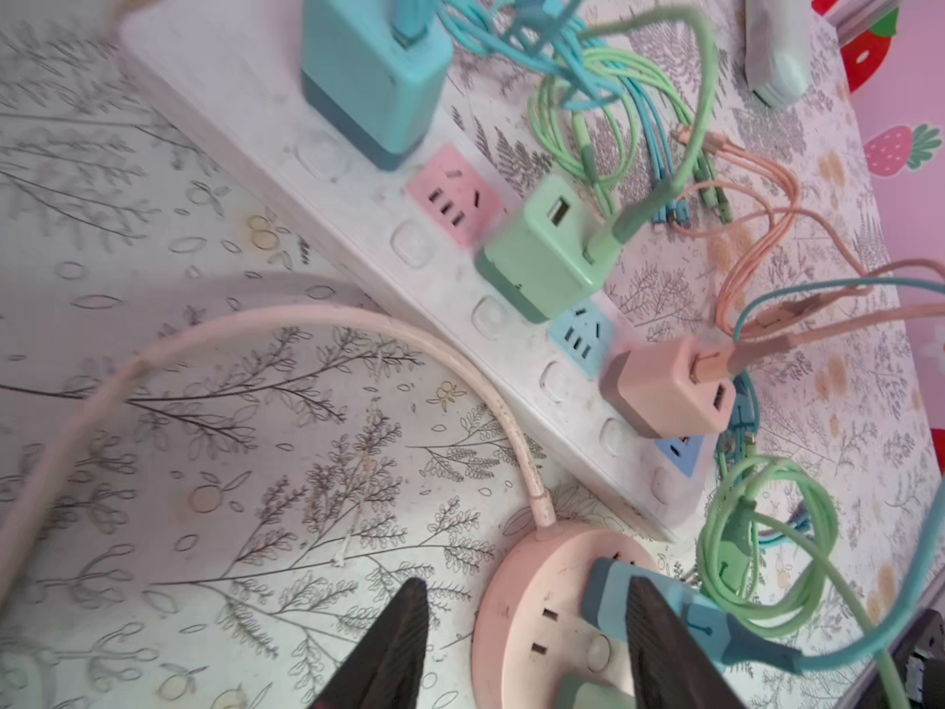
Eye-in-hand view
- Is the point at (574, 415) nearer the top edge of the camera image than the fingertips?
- Yes.
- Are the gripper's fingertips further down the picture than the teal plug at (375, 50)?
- Yes.
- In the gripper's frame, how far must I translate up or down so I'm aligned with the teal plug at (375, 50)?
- For the arm to point straight at the teal plug at (375, 50), its up/down shift in the gripper's own frame is 0.114m up.
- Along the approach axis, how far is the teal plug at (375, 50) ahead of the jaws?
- The along-axis distance from the fingertips to the teal plug at (375, 50) works out to 0.082m.
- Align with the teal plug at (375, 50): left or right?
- Compared with the jaws, the teal plug at (375, 50) is off to the left.
